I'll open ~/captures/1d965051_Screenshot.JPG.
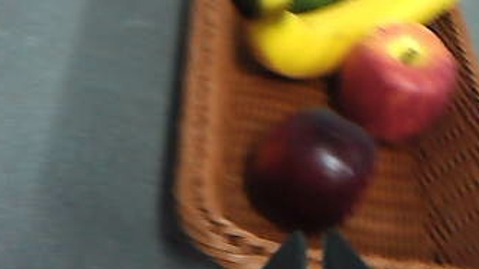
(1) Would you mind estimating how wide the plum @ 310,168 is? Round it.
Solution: Approximately 6 centimetres
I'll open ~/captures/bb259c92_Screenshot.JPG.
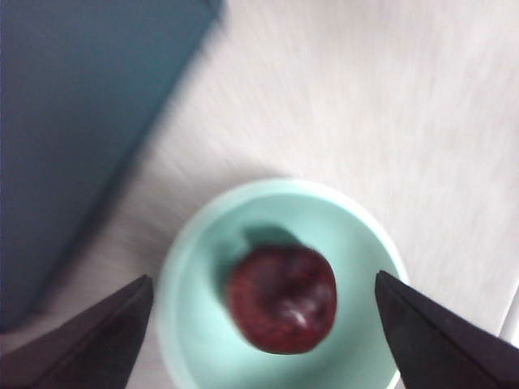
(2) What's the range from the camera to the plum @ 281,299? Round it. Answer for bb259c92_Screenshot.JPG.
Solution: Approximately 18 centimetres
